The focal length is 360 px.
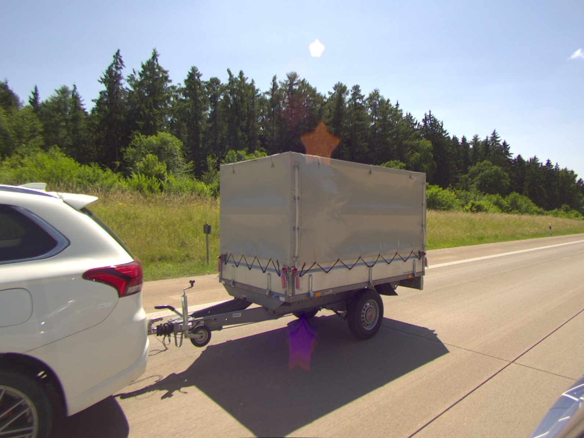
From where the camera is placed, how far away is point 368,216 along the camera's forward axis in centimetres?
435

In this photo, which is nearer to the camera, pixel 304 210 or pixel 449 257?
pixel 304 210

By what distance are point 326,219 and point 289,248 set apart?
72 centimetres

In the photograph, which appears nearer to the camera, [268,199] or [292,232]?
[292,232]

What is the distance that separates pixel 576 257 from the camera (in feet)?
44.1

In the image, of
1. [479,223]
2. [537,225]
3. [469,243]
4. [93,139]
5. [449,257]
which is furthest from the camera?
[93,139]

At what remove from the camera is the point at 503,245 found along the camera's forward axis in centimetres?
1846

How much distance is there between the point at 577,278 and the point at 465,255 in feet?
16.2

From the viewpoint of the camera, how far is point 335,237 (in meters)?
3.85

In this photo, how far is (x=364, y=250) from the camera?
168 inches

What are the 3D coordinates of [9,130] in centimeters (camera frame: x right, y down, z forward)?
(-2796, -847, 3510)

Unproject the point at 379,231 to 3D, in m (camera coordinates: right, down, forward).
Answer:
(1.07, 0.15, 4.49)

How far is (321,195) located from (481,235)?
23308 millimetres

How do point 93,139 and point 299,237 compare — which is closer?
point 299,237

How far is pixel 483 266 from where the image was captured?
10.6m

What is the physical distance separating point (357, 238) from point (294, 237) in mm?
742

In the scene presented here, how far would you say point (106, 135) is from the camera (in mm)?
50796

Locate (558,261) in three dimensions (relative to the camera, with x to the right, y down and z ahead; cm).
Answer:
(871, 135, 1207)

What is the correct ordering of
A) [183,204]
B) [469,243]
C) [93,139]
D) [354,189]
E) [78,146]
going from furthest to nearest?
[93,139], [78,146], [469,243], [354,189], [183,204]

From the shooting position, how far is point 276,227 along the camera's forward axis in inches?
182

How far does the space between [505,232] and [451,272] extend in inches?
921

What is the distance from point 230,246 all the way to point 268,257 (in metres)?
1.68

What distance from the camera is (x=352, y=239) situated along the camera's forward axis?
13.3 ft
